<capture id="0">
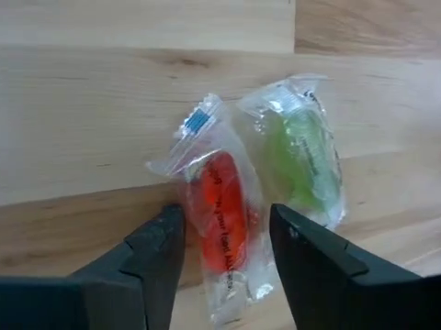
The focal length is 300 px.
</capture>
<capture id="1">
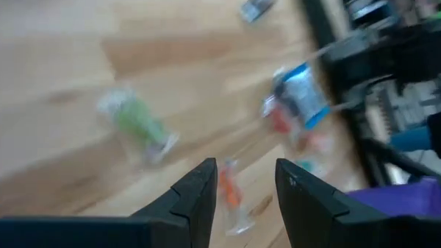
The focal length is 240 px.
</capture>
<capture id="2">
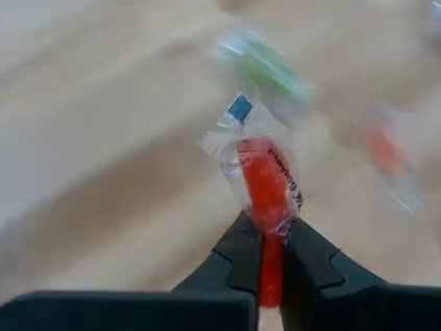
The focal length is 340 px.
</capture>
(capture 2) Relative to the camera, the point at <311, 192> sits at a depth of 0.24 meters.
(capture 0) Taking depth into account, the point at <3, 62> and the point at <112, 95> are 0.03 meters apart.
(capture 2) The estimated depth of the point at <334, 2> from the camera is 0.24 meters.
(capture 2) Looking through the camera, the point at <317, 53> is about 0.24 meters away.
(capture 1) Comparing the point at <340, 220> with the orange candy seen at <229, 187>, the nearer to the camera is the point at <340, 220>.
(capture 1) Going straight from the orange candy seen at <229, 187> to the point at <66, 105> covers 0.17 meters.
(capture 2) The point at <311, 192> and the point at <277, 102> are 0.07 meters apart.
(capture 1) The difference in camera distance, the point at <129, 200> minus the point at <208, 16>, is -0.10 meters.
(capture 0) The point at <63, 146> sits 0.08 meters from the camera.
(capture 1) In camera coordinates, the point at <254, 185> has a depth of 0.28 meters.
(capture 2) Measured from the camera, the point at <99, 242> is 0.20 meters away.
